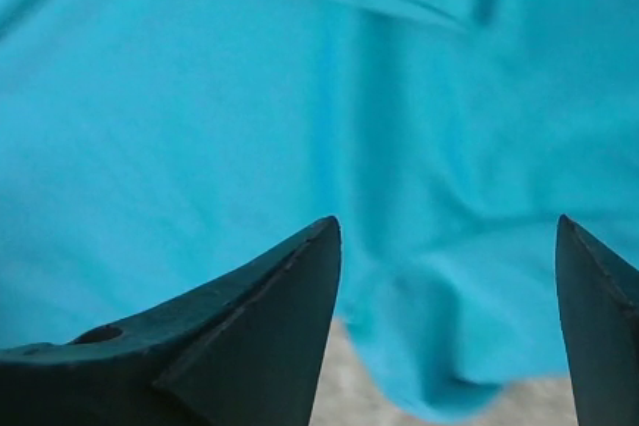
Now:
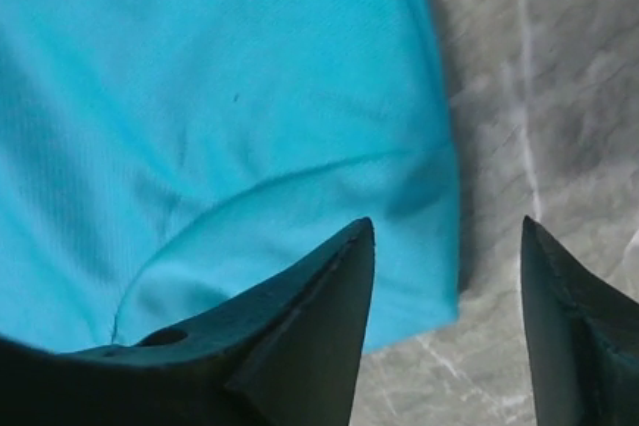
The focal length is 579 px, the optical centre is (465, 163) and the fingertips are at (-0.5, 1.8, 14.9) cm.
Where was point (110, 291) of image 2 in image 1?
[373, 266]
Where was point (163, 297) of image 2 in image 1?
[412, 282]
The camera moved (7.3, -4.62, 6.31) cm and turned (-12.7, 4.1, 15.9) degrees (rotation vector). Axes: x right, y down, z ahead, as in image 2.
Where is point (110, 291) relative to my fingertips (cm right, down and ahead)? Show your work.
Match in image 1: (373, 266)
Lens distortion: small
With the camera's turn undone = (373, 266) rotated by (12.7, -4.1, -15.9) degrees = (347, 165)
Parallax in x = 347 - 110 = 237 px
Pixels from centre = 347 - 465 = -118 px
Depth = (focal length · move right - pixels from centre · move ahead) / parallax = (579 · 7.3 - (-118) · 6.31) / 237 = (4226.7 - (-744.58)) / 237 = 4971.28 / 237 = 21.0 cm
Right of the camera = (x - centre x) · depth / focal length = (110 - 465) · 21.0 / 579 = -12.9 cm
Down from the camera = (y - centre y) · depth / focal length = (291 - 163) · 21.0 / 579 = 4.6 cm
Offset = (right, down, depth) - fingertips = (-12.9, 4.6, 21.0) - (-0.5, 1.8, 14.9) = (-12.4, 2.8, 6.1) cm
Between the fingers? no
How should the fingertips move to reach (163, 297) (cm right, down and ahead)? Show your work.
Match in image 1: (412, 282)
Lens distortion: small
With the camera's turn undone = (412, 282) rotated by (12.7, -4.1, -15.9) degrees = (389, 169)
Parallax in x = 389 - 163 = 226 px
Pixels from centre = 389 - 465 = -76 px
Depth = (focal length · move right - pixels from centre · move ahead) / parallax = (579 · 7.3 - (-76) · 6.31) / 226 = (4226.7 - (-479.56)) / 226 = 4706.26 / 226 = 20.8 cm
Right of the camera ≈ -11.0 cm
Down from the camera ≈ 4.9 cm
Offset = (right, down, depth) - fingertips = (-11.0, 4.9, 20.8) - (-0.5, 1.8, 14.9) = (-10.5, 3.1, 5.9) cm
Between the fingers? no
